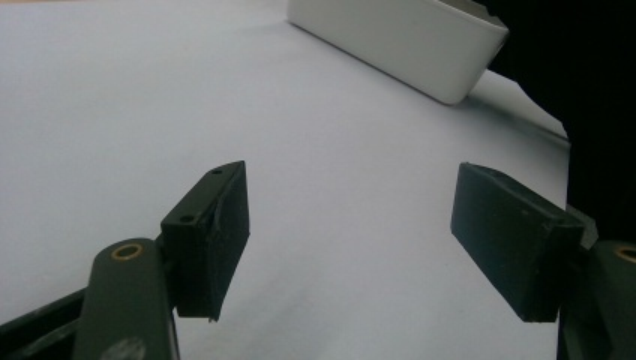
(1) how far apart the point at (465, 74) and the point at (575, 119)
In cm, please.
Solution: About 12.2 centimeters, straight-line.
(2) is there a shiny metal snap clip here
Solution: nope
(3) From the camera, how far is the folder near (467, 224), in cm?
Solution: This photo doesn't show any folder.
